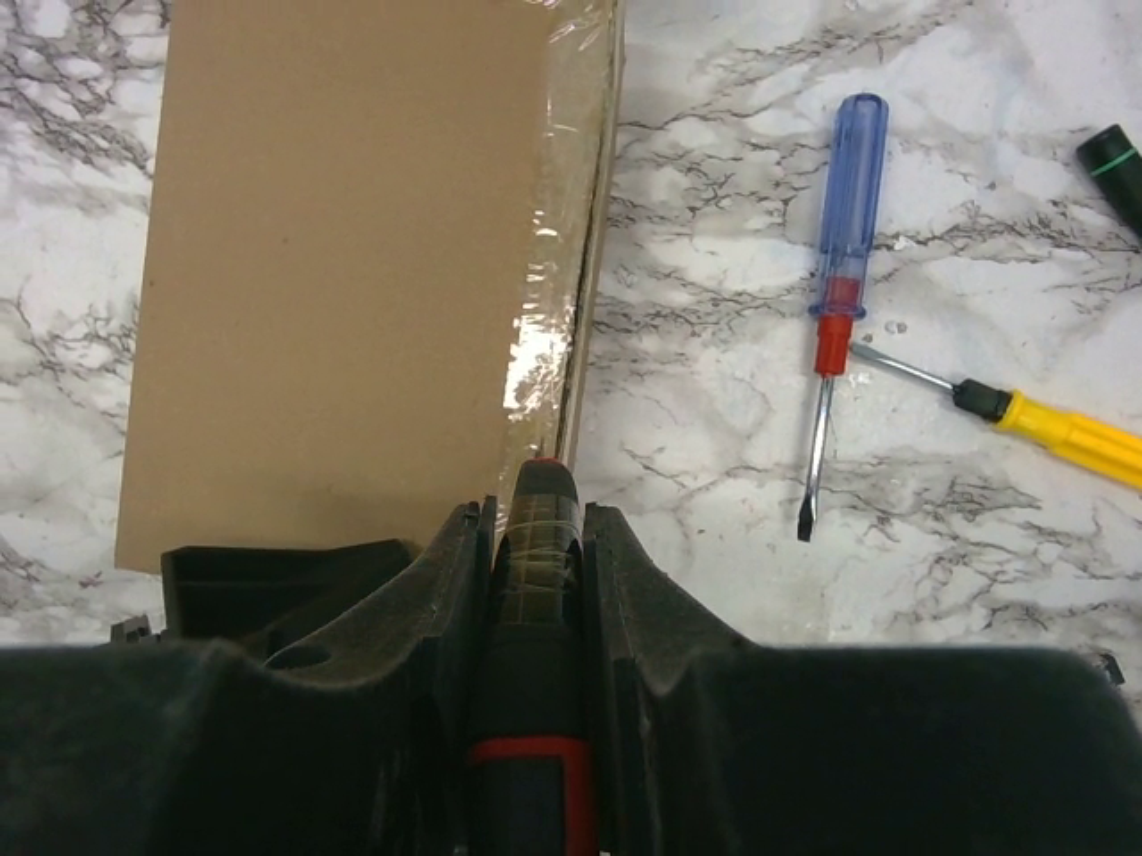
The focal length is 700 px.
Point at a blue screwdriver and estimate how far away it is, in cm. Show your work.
Position in the image: (862, 116)
Endpoints: (809, 540), (864, 94)
Size in pixels = √((864 − 809)² + (540 − 94)²) = 449 px
Physical size ≈ 19.4 cm
Distance = focal length × physical size / size in pixels = 700 × 19.4 / 449 = 30.2 cm
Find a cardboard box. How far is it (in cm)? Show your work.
Position in the image: (379, 205)
Endpoints: (147, 261), (589, 306)
Size in pixels = √((589 − 147)² + (306 − 261)²) = 444 px
Physical size ≈ 18.5 cm
Distance = focal length × physical size / size in pixels = 700 × 18.5 / 444 = 29.2 cm
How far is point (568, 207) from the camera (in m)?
0.265
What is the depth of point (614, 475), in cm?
32.7
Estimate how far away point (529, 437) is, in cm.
26.8
